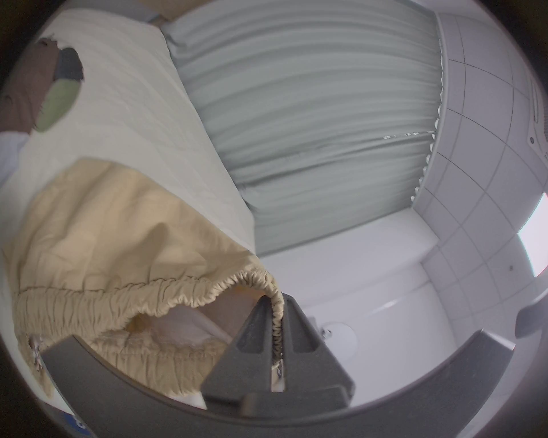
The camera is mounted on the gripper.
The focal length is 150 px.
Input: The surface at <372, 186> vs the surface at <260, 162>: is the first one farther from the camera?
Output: yes
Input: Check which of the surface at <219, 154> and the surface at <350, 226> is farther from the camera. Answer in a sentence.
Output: The surface at <350, 226> lies farther out.
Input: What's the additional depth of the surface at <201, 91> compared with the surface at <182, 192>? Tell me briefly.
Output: Just about 0.22 metres.
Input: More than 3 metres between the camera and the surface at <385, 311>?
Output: no
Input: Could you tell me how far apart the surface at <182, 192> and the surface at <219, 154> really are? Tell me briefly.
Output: approx 0.77 metres
